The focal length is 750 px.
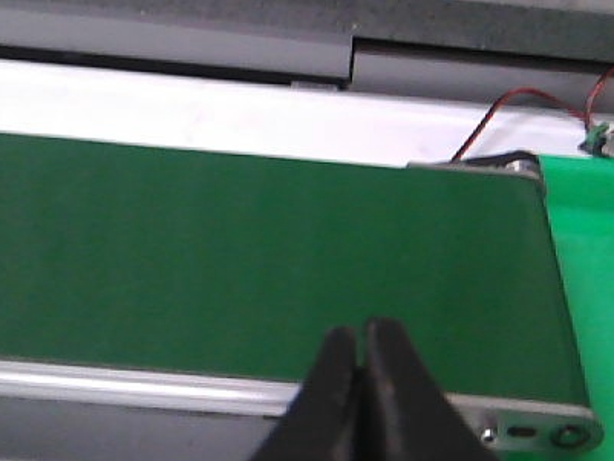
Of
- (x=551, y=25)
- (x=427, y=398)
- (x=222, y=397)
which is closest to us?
(x=427, y=398)

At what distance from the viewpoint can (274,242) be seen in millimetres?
370

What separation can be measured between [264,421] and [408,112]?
12.28 inches

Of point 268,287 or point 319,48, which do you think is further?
point 319,48

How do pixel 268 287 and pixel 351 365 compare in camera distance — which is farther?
pixel 268 287

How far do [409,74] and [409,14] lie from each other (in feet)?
0.19

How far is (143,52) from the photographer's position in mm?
595

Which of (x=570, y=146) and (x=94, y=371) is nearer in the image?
(x=94, y=371)

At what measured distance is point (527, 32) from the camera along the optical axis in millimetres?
525

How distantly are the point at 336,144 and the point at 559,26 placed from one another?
0.596ft

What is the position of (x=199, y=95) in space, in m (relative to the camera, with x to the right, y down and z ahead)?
(-0.082, -0.103, 0.576)

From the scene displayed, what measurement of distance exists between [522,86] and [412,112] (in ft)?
0.29

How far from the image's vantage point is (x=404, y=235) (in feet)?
1.23

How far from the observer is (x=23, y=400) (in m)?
0.33

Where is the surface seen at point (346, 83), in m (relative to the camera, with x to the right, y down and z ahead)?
(0.031, -0.117, 0.590)

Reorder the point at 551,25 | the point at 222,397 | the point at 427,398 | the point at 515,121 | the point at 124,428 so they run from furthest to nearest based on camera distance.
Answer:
the point at 515,121, the point at 551,25, the point at 124,428, the point at 222,397, the point at 427,398

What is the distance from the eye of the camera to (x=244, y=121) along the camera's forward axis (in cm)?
55.6

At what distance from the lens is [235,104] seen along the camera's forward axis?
570 mm

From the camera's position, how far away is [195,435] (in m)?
0.34

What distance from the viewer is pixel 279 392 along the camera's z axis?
0.31m

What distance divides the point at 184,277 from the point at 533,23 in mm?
323

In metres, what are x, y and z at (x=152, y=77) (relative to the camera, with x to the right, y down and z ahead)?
(-0.120, -0.120, 0.591)

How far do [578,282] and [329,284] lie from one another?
176 millimetres
